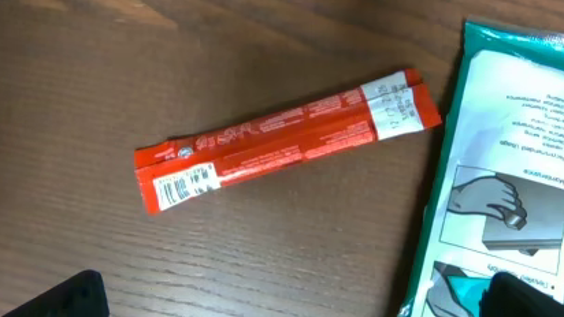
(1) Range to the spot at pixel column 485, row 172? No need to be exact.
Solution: 208 mm
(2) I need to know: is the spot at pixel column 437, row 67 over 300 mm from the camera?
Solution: Nope
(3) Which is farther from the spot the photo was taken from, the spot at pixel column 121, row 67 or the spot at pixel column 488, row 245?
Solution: The spot at pixel column 121, row 67
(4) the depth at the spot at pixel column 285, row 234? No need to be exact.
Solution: 234 mm
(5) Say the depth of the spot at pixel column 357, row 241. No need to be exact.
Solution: 234 mm
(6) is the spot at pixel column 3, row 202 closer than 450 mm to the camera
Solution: Yep
